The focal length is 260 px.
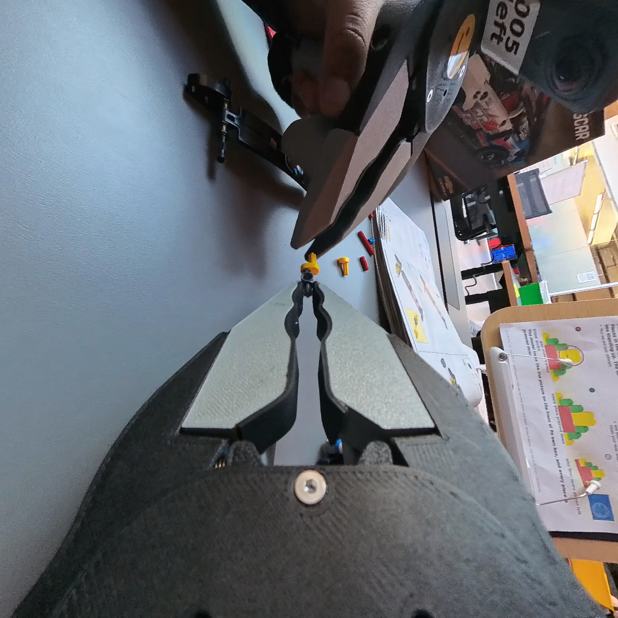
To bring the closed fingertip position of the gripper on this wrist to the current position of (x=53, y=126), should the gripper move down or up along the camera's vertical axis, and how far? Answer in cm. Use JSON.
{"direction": "up", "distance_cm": 6.0}

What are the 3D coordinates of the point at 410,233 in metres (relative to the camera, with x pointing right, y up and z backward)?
(0.156, 0.116, -0.399)

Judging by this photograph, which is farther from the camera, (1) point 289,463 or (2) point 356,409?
(1) point 289,463

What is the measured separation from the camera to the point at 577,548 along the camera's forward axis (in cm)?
34.3

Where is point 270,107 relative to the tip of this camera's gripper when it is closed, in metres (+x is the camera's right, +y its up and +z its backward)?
(-0.030, 0.147, -0.055)

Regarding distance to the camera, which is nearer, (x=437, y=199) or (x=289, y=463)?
(x=289, y=463)

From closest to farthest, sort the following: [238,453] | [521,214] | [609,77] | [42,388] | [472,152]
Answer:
[238,453]
[42,388]
[609,77]
[472,152]
[521,214]

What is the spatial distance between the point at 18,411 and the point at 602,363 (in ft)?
1.930

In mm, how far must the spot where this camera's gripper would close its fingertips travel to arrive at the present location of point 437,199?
575

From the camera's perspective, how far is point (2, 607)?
76 mm

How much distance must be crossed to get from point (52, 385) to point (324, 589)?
0.354 feet

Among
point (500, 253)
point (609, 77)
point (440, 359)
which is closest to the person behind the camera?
point (609, 77)

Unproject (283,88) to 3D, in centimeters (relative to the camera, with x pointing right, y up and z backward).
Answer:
(-1.8, 15.9, -18.7)

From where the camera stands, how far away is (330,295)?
0.120m

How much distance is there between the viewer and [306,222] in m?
0.148

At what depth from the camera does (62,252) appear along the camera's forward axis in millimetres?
100

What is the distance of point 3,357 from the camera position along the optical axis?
0.277 ft

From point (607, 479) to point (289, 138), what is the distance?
0.562 m

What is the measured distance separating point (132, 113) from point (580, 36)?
20.7cm

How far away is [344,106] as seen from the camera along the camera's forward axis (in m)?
0.130

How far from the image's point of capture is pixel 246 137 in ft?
0.520

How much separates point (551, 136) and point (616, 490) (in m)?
0.573

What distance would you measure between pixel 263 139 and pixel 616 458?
1.873 ft

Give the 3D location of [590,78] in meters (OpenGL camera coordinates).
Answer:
(0.129, 0.105, -0.119)

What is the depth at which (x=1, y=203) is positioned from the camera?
0.090 m

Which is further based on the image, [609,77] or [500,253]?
[500,253]

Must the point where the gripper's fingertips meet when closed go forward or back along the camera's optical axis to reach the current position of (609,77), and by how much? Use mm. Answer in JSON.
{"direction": "back", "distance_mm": 40}
